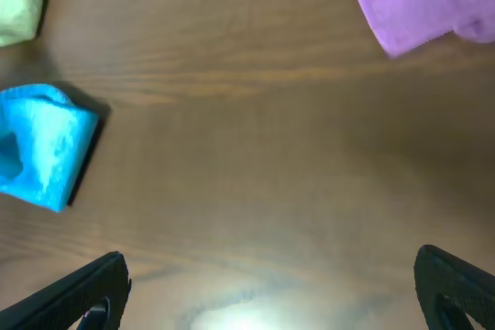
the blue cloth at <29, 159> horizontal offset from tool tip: 11 inches to the left.
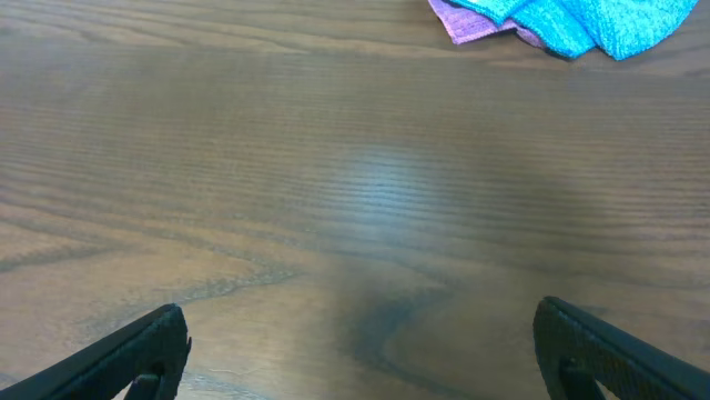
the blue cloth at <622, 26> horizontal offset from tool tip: 8 inches to the right.
